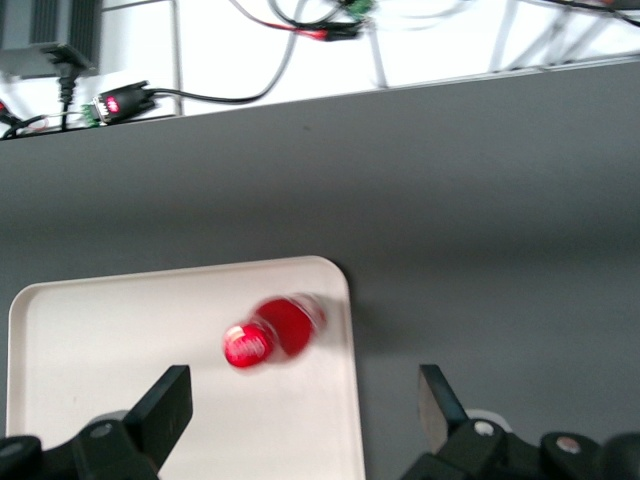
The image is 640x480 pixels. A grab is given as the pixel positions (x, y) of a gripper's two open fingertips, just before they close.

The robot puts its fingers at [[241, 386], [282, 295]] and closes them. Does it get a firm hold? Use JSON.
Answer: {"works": true}

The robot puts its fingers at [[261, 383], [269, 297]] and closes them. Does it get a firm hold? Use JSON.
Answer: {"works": true}

